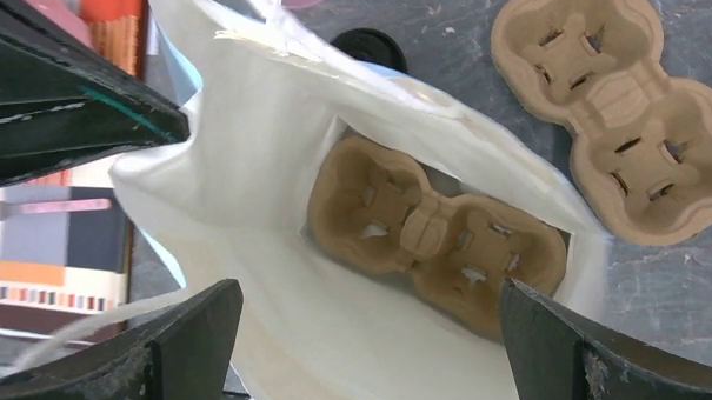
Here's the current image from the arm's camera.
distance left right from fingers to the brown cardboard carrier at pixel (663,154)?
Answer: 8.9 in to the right.
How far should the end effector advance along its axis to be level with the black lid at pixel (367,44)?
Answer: Approx. 12.5 in.
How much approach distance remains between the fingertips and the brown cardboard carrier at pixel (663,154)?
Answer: Approximately 7.4 in.
